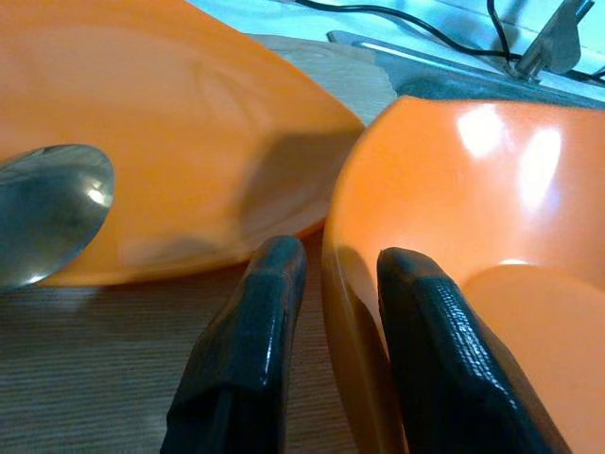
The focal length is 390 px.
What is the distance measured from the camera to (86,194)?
133 mm

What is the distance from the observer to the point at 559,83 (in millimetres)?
502

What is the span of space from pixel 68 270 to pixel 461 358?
112mm

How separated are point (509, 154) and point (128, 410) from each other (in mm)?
176

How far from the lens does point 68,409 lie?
99 mm

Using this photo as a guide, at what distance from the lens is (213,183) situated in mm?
165

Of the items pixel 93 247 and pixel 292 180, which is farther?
pixel 292 180

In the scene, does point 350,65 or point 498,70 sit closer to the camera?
point 350,65

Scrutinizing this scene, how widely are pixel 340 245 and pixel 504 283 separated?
107 mm

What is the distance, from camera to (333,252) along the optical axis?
0.10m

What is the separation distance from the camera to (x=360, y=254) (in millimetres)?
109

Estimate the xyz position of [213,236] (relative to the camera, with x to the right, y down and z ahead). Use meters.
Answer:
(-0.035, 0.003, 0.144)

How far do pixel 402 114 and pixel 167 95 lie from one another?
0.13 meters

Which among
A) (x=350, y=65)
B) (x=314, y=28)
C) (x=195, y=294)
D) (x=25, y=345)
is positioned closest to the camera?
(x=25, y=345)

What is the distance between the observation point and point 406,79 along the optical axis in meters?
0.36

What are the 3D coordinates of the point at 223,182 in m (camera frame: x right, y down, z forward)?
(-0.036, -0.020, 0.168)

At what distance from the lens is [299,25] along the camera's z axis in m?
0.36

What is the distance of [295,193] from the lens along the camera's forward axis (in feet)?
0.58

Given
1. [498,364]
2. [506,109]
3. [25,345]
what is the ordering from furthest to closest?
[506,109] > [25,345] > [498,364]

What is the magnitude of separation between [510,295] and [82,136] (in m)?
0.20

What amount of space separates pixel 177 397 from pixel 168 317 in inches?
2.48

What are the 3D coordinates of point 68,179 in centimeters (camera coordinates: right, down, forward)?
(-8.3, -1.7, 13.4)

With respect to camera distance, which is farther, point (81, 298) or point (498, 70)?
point (498, 70)
